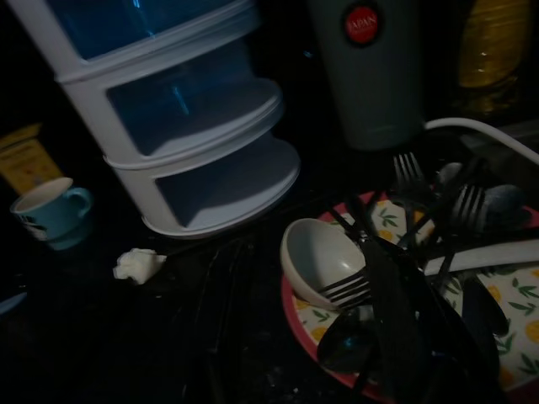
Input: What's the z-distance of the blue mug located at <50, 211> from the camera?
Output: 45.0 cm
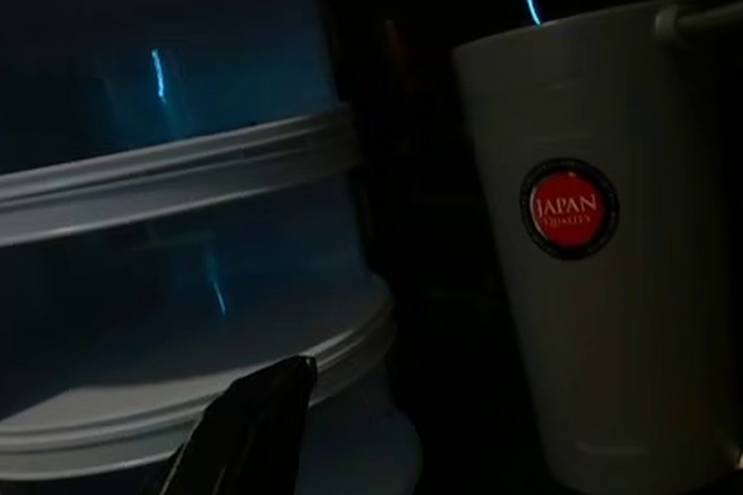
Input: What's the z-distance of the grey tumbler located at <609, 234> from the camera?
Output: 32.2 cm
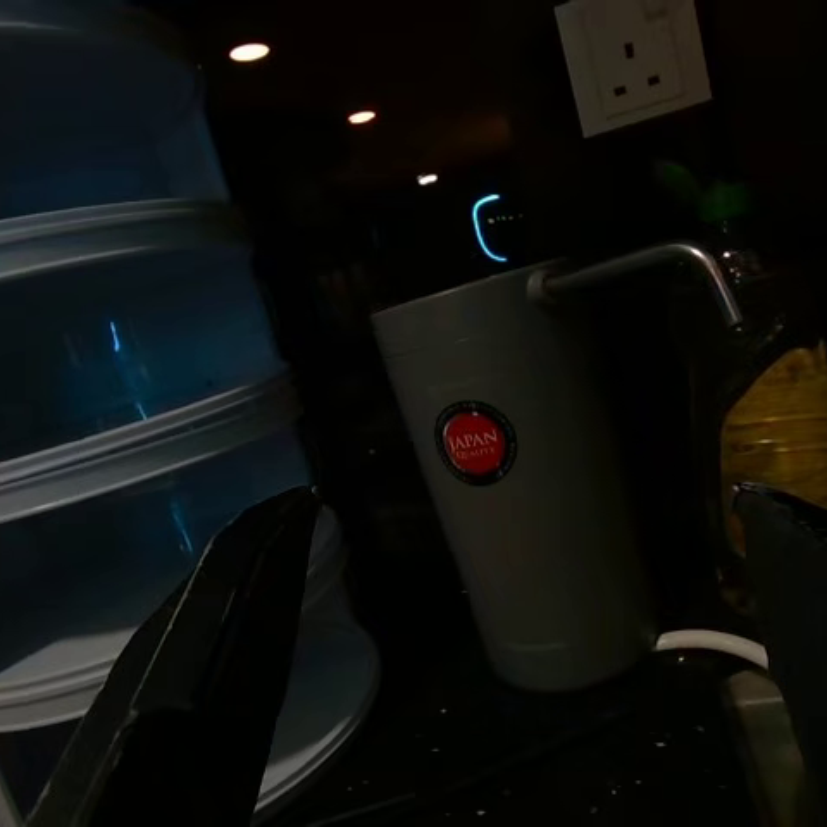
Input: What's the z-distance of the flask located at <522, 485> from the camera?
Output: 36.2 cm
